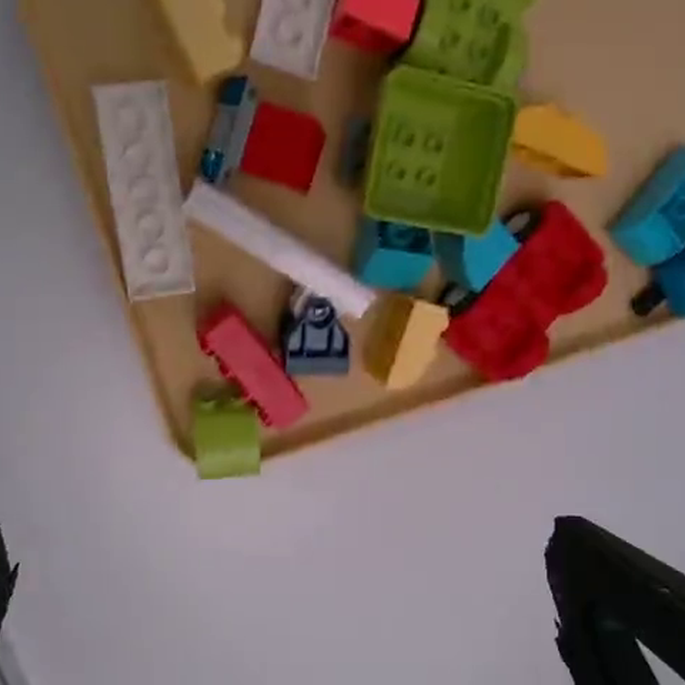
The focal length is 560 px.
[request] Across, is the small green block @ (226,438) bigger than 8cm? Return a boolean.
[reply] false
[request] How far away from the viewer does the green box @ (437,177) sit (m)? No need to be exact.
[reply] I'd estimate 0.26m.
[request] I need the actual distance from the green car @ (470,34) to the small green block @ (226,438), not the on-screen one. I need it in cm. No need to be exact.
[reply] About 22cm, straight-line.
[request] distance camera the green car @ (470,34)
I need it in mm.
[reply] It's 254mm away.
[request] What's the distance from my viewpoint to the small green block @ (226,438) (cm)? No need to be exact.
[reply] 28cm, roughly.
